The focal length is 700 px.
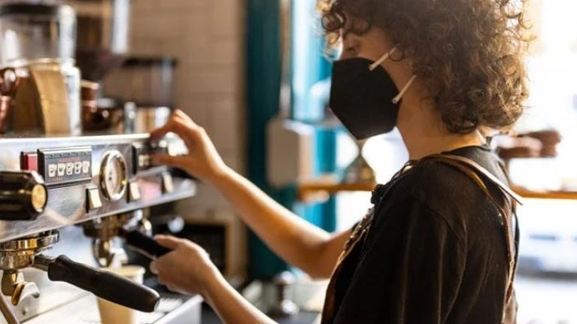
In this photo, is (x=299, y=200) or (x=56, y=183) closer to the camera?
(x=56, y=183)

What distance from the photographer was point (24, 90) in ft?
3.13

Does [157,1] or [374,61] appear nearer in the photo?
[374,61]

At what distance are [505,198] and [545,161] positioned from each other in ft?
2.97

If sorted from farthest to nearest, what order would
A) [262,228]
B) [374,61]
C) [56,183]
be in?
[262,228]
[374,61]
[56,183]

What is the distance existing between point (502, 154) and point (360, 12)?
0.73 m

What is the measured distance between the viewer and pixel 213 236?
6.30 ft

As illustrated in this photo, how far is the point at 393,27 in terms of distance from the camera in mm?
909

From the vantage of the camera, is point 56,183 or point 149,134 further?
point 149,134

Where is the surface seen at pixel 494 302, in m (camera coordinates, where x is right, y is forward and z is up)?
(0.24, 0.82, -0.17)

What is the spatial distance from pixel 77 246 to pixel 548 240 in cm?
122

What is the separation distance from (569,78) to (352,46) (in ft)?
3.23

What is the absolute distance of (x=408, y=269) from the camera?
763 mm

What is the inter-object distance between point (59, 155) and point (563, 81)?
1371mm

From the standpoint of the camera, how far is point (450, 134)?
90cm

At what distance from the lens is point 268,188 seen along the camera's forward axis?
75.7 inches

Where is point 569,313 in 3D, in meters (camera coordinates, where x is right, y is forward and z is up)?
(0.61, 1.52, -0.33)

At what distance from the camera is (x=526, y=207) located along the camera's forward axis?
5.86 ft

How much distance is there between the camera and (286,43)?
1.87 metres

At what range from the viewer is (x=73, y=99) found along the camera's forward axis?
0.99m

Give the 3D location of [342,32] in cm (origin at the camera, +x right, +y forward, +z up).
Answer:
(8, 98, 18)

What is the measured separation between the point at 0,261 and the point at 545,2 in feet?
4.65

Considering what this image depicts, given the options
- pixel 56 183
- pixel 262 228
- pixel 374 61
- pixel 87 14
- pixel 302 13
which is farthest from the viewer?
pixel 302 13
